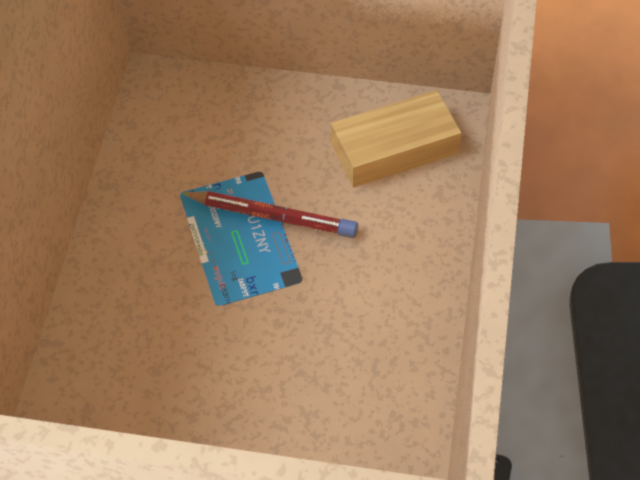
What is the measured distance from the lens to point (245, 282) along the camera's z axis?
73.4 cm

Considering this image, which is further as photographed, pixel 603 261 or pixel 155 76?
pixel 155 76

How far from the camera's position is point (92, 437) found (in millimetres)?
447

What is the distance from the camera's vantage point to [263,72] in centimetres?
82.4

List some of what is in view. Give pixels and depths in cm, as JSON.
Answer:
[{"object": "block", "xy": [395, 138], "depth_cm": 76.6}, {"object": "card", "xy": [240, 243], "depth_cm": 74.9}]

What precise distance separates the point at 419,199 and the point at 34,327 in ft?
0.798

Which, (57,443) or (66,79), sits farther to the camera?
(66,79)

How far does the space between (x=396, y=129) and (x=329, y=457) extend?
21.4 centimetres

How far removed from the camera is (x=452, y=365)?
0.703 metres

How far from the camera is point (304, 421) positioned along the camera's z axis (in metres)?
0.685

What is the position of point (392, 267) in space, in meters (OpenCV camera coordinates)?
(0.043, 0.016, 0.739)

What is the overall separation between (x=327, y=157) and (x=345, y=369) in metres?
0.150

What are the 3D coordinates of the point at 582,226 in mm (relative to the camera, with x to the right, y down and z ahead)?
(160, -8, 757)

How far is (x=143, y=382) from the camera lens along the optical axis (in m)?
0.700

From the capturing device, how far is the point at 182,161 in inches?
30.88

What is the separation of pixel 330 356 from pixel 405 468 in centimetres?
7.9

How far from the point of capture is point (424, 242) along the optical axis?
0.749m

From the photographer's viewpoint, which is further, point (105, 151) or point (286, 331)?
point (105, 151)
